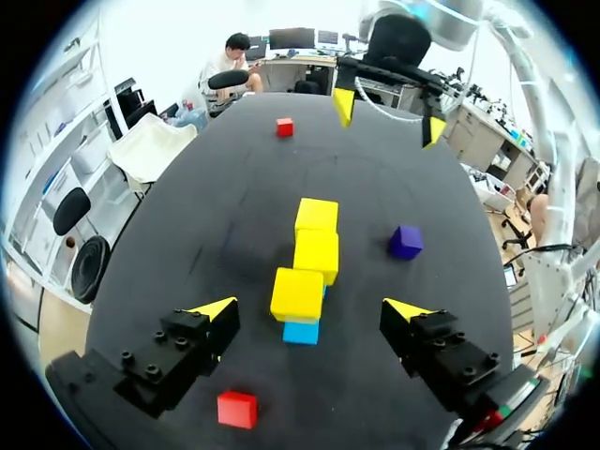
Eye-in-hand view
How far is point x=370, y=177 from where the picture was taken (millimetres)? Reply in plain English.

It's roughly 321 mm from the lens.

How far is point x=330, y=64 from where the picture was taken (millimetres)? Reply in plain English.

It's roughly 1565 mm from the lens.

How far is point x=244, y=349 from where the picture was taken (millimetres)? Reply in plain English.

It's roughly 168 mm from the lens.

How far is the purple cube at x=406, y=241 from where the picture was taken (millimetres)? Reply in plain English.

It's roughly 215 mm from the lens.

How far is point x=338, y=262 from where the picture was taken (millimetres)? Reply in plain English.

It's roughly 231 mm from the lens.

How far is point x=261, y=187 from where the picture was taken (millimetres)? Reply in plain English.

It's roughly 297 mm from the lens.

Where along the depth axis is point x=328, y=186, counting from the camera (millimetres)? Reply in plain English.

303 mm or so.

